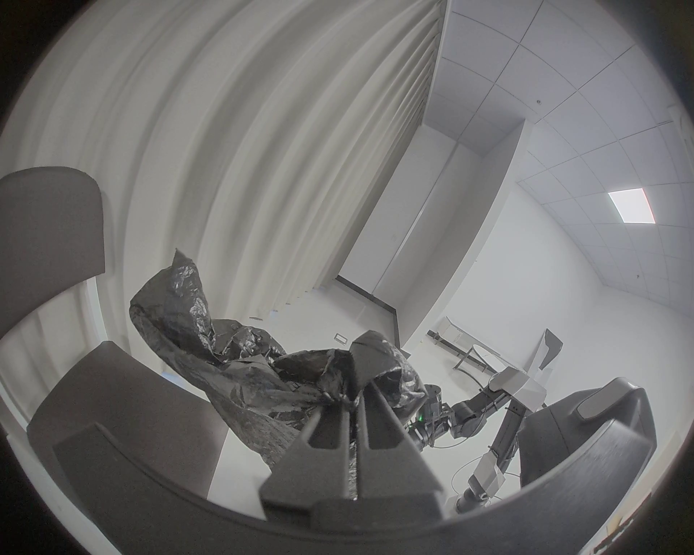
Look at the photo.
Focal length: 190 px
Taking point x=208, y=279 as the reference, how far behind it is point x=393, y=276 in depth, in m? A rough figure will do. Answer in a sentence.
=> My estimate is 2.2 meters.
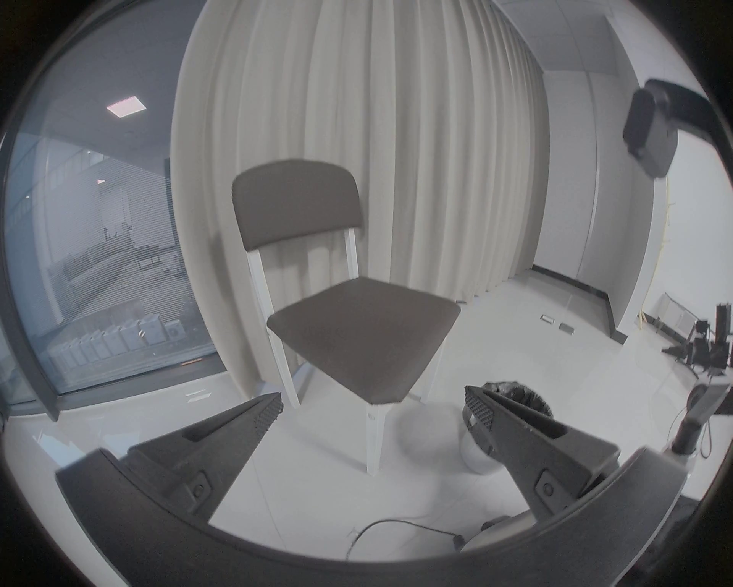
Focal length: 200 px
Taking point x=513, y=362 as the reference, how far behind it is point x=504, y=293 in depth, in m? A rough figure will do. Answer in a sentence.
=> My estimate is 0.7 meters.
